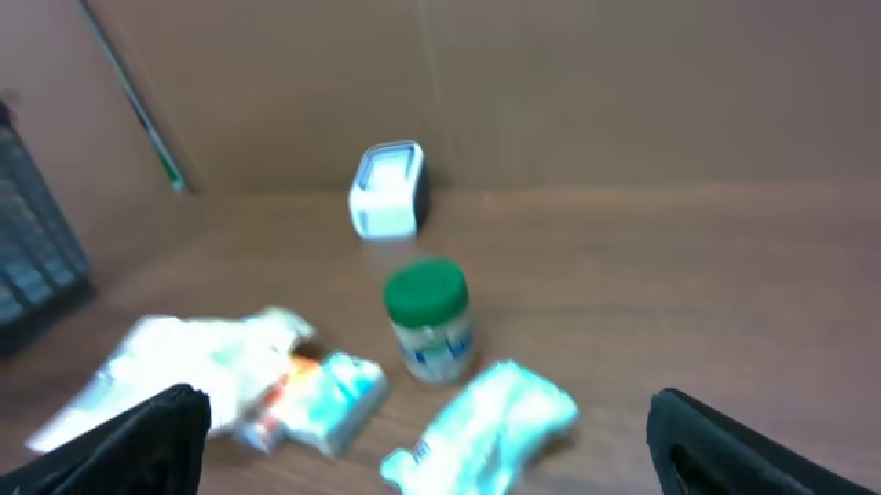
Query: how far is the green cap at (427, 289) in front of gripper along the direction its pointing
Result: ~9.0 in
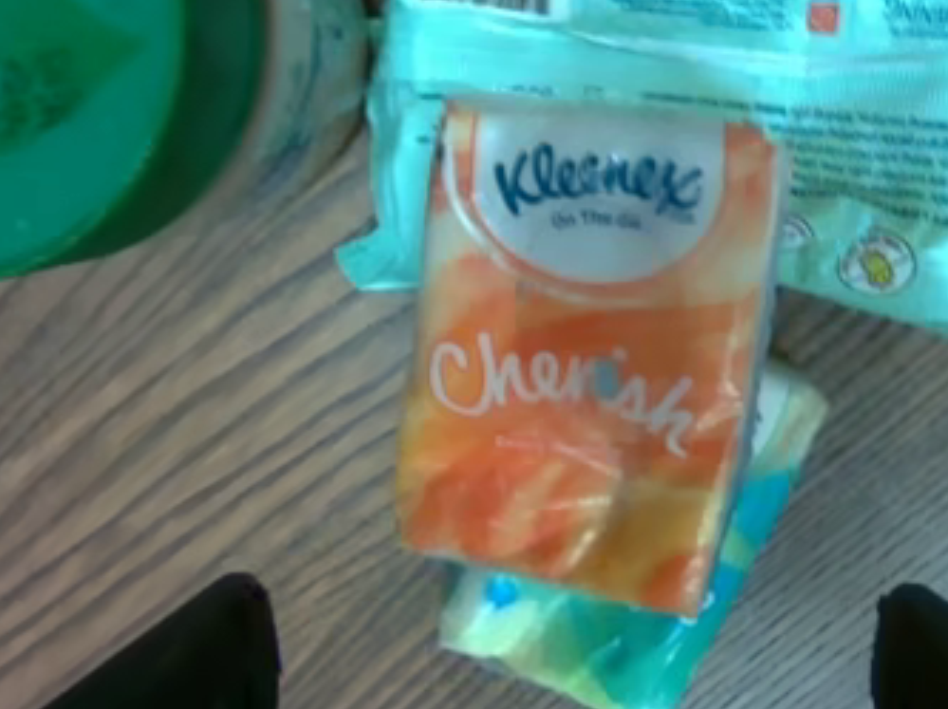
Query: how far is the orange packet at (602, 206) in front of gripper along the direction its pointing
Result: ~2.2 in
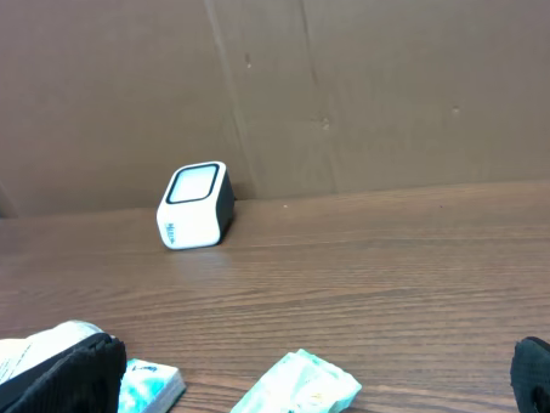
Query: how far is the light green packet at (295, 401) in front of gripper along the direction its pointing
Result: ~4.6 in
